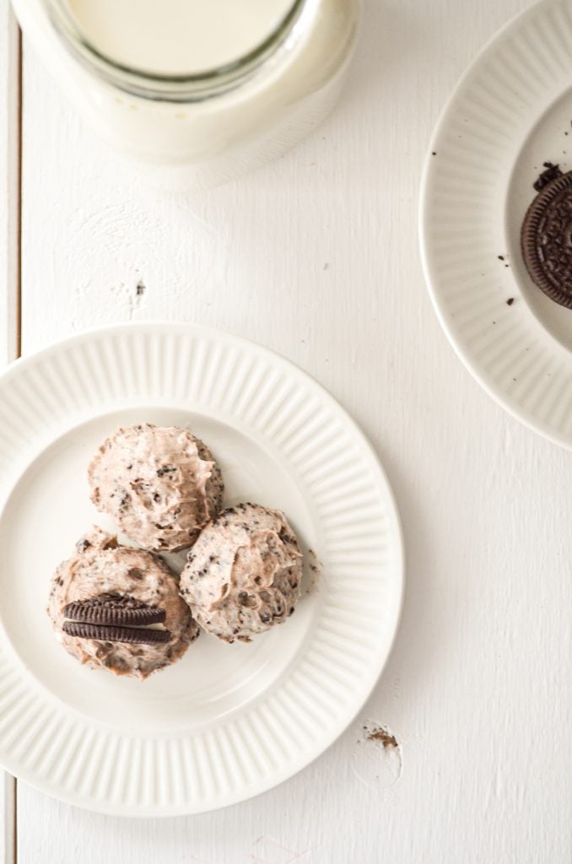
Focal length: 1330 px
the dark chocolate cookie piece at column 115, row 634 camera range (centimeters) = 41.7
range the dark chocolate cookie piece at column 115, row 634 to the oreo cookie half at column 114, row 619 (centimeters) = 0.4
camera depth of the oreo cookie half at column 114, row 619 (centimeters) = 41.8
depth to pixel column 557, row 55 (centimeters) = 43.3
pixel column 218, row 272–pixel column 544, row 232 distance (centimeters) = 11.0
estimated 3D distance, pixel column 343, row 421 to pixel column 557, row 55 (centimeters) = 13.8
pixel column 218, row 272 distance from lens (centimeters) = 45.6
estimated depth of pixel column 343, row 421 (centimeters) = 44.5
